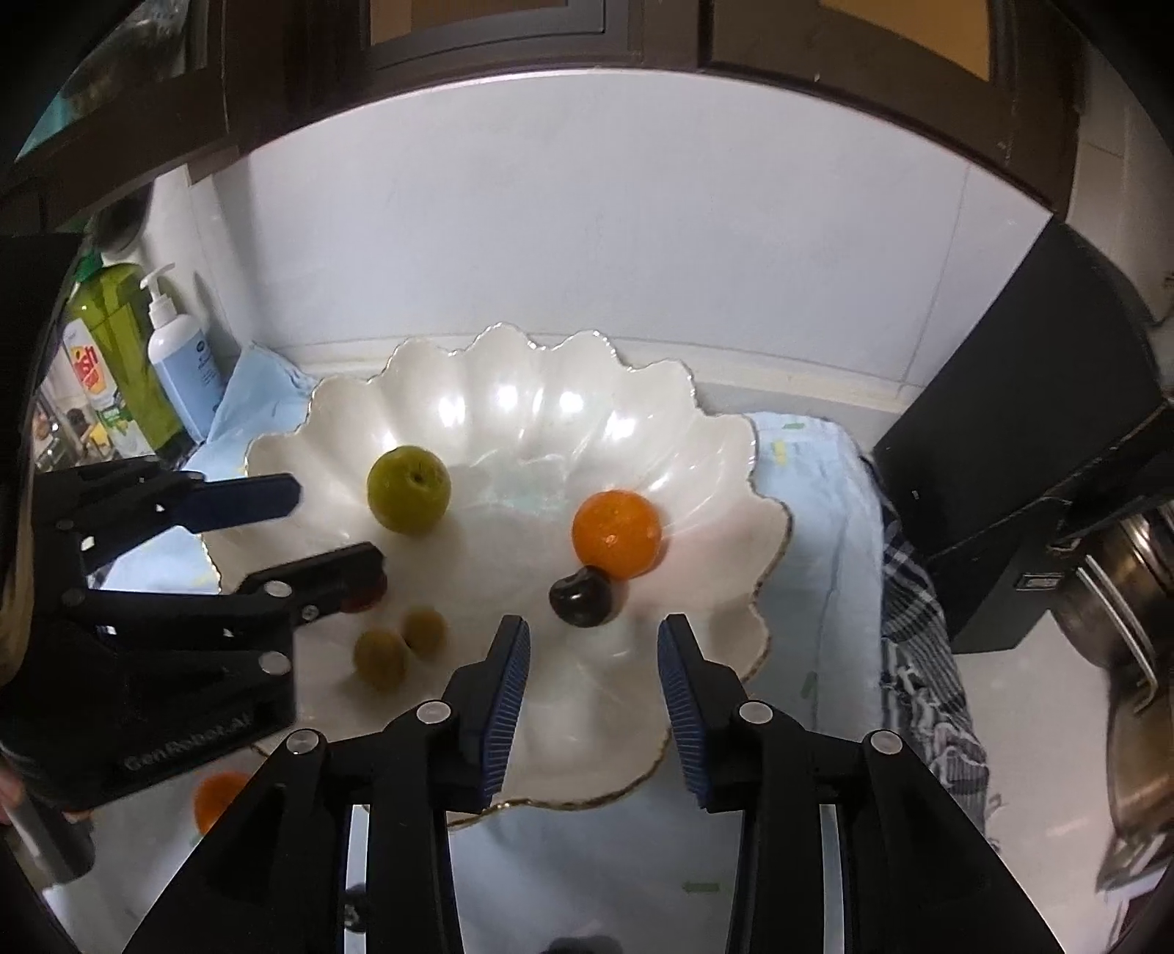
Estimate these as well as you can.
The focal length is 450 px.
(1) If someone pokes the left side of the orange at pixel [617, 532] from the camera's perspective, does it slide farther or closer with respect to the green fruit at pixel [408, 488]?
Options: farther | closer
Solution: farther
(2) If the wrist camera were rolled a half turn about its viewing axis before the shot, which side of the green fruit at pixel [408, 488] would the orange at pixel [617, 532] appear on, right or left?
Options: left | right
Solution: left
